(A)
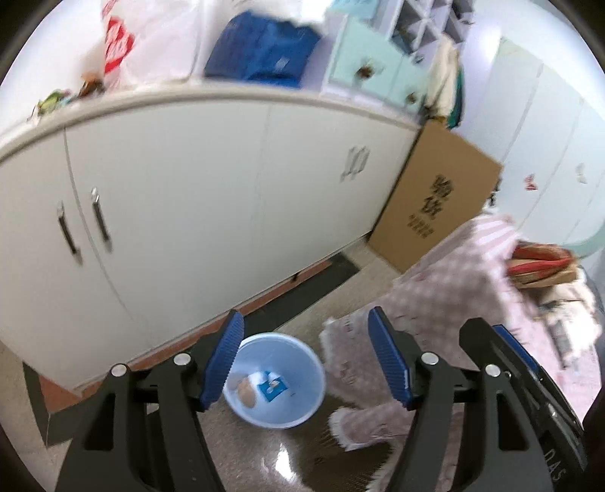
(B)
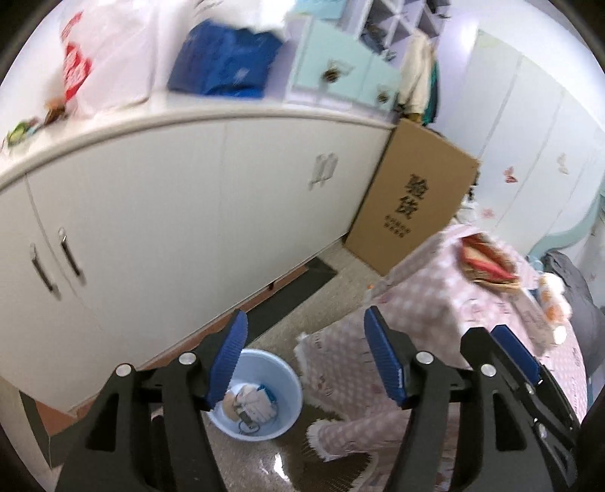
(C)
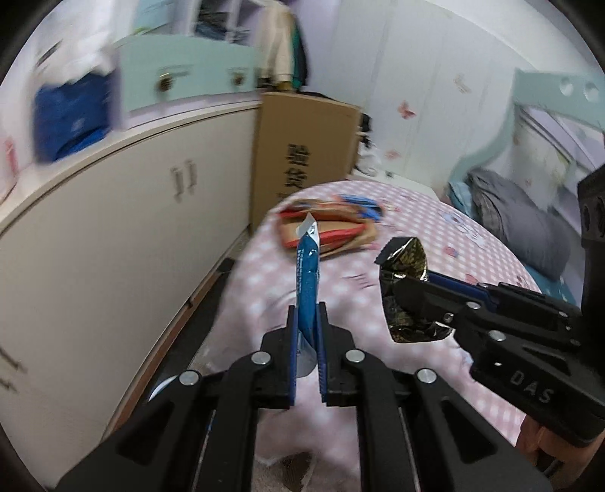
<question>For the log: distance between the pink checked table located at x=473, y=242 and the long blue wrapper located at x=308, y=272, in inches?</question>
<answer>16 inches</answer>
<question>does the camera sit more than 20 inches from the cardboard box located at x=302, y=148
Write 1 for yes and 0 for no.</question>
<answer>1</answer>
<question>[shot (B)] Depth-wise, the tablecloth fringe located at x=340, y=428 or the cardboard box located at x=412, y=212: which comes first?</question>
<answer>The tablecloth fringe</answer>
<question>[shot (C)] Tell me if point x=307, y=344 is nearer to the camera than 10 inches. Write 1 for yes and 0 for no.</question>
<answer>1</answer>
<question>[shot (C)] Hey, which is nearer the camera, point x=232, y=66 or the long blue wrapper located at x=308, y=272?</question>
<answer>The long blue wrapper located at x=308, y=272</answer>
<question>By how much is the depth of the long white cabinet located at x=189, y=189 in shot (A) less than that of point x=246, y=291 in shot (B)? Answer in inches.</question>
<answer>19 inches</answer>
